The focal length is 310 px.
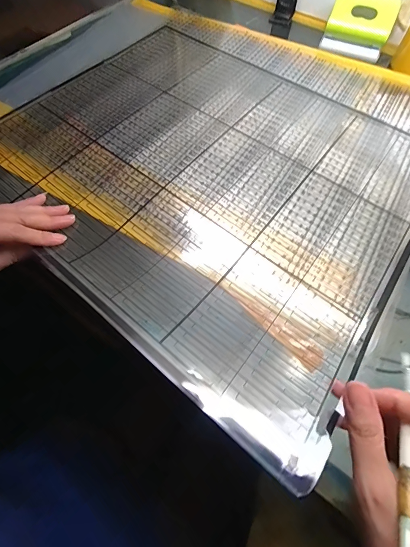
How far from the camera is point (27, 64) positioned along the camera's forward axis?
1.491 ft

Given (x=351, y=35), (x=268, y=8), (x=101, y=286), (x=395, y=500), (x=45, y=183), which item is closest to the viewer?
(x=395, y=500)

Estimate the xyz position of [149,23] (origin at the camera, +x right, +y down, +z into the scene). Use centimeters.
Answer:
(-10.3, -46.2, 50.7)

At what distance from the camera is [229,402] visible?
9.48 inches

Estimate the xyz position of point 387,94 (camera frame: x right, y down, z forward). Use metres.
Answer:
(0.277, -0.272, 0.438)

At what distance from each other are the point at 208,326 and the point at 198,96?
341 millimetres

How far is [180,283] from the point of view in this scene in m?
0.303

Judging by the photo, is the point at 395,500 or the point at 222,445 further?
the point at 222,445

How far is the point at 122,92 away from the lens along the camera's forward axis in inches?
16.91

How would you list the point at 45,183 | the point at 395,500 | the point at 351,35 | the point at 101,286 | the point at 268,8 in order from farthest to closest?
the point at 268,8 > the point at 351,35 > the point at 45,183 > the point at 101,286 > the point at 395,500

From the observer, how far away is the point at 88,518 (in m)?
0.362

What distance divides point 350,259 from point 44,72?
52.6cm

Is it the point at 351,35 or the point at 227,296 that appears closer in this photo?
the point at 227,296

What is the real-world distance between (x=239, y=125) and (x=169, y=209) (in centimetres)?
16.8

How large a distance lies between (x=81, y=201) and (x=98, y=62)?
11.19 inches

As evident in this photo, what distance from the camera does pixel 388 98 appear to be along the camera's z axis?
0.434m

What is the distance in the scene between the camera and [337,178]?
0.368 m

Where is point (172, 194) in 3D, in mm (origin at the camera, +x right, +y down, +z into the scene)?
(-38, -94, 350)

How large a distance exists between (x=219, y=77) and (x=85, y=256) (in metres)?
0.352

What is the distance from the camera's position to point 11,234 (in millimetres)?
283

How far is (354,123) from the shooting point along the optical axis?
1.347 feet

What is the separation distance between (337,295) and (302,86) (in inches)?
13.38

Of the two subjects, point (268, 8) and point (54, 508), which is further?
point (268, 8)
